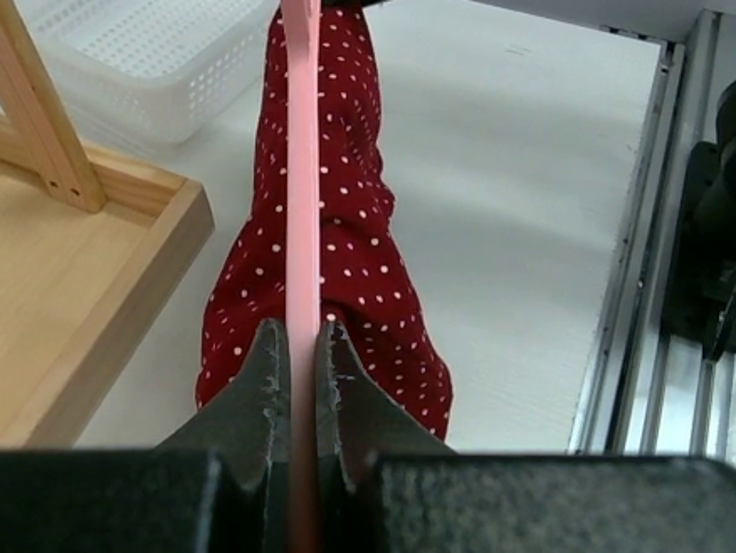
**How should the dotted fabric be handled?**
Grip it gently and keep it from snagging on the wooden frame or metal rails.

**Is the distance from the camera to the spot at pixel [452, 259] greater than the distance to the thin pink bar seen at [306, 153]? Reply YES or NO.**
YES

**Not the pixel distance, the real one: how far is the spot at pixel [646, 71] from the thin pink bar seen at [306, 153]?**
600 mm

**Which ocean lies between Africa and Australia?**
The Indian Ocean lies between Africa and Australia.

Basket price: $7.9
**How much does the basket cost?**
The basket costs $7.9.

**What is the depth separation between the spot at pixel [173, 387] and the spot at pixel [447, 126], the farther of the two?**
150 mm

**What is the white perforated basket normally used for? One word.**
Storage

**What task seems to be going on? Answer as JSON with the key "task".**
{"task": "handling a dark red polka-dot cloth with a pink bar held in the gripper"}

